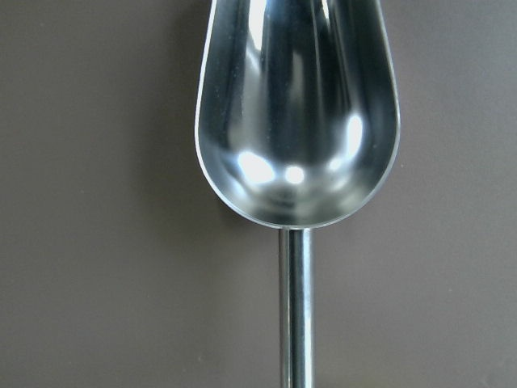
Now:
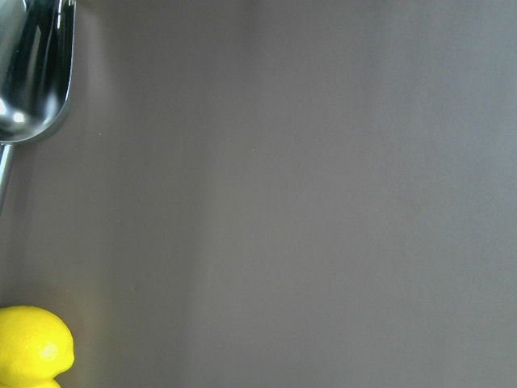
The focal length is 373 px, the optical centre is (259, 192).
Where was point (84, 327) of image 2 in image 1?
out of view
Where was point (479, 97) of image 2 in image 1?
out of view
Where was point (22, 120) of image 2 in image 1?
[302, 177]
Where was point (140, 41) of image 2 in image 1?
out of view
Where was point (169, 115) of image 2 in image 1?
out of view
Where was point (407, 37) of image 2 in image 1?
out of view
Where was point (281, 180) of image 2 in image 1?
out of view
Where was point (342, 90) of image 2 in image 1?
out of view
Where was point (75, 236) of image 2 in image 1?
[387, 331]
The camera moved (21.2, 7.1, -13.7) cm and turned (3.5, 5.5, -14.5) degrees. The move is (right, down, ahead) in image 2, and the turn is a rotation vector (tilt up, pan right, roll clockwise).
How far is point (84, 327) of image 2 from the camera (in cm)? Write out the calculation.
Same point in image 1: out of view, so can't triangulate
Estimated depth ≈ 37.7 cm
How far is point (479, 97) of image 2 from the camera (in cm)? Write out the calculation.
Same point in image 1: out of view, so can't triangulate
Estimated depth ≈ 33.5 cm
